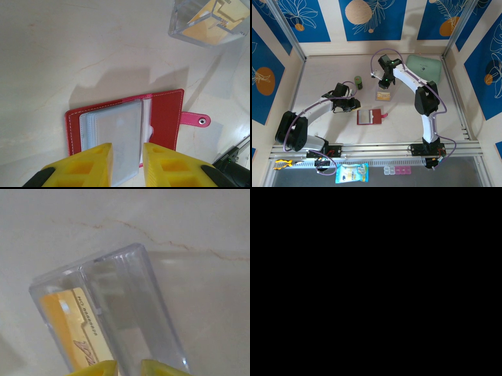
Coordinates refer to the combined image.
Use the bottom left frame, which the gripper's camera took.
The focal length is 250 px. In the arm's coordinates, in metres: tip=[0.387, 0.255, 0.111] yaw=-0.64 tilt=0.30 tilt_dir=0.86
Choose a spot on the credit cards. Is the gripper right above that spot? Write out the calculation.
Credit cards: pixel (70, 324)
Going straight down, the gripper lands at: (126, 307)
Offset right in the image ≈ -0.035 m
Offset up in the image ≈ -0.005 m
Image right, in the arm's axes = (cos(yaw), sin(yaw)) = (cos(-0.64), sin(-0.64)) = (0.802, -0.597)
Image up, in the arm's axes = (-sin(yaw), cos(yaw)) = (0.597, 0.802)
Move = offset right × image right + offset up × image up = -0.035 × (0.802, -0.597) + (-0.005) × (0.597, 0.802) = (-0.031, 0.017) m
Goal = tip + move = (0.387, 0.255) + (-0.031, 0.017) = (0.356, 0.272) m
Length of the move = √((-0.031)² + 0.017²) = 0.035 m
Lined up (within 0.02 m)? 0.035 ≥ 0.02, so no
